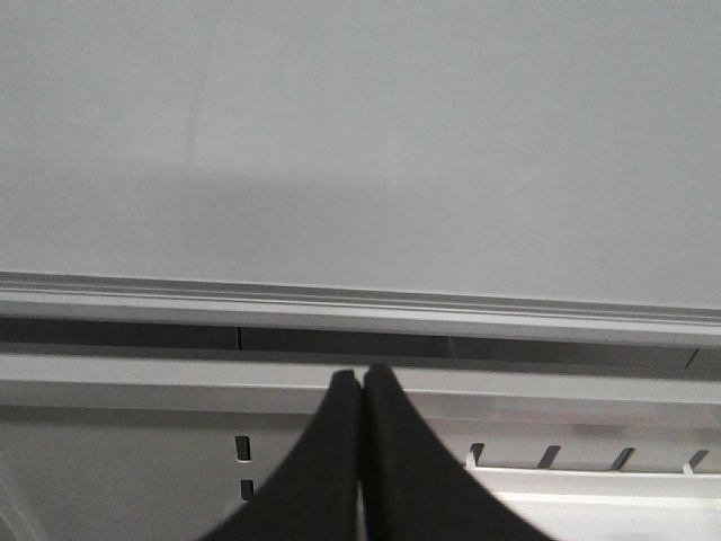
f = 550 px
Q1. How far away does pixel x=114, y=125 sit from the point where this was shot?
A1. Roughly 0.188 meters

Q2. distance camera pixel x=189, y=383
A2. Roughly 0.266 meters

Q3. What's the straight distance from pixel x=189, y=383 over to pixel x=114, y=125?
A3. Roughly 0.131 meters

Q4. Pixel x=542, y=196 nearer to the lens than pixel x=260, y=417?
A4. Yes

Q5. Farther one, pixel x=489, y=461 or pixel x=642, y=132?
A5. Pixel x=489, y=461

Q6. Please estimate how far pixel x=542, y=196 lies from pixel x=260, y=417.
A6. Roughly 0.179 meters

Q7. At what distance from the camera does pixel x=535, y=242 appear?
A7. Roughly 0.225 meters

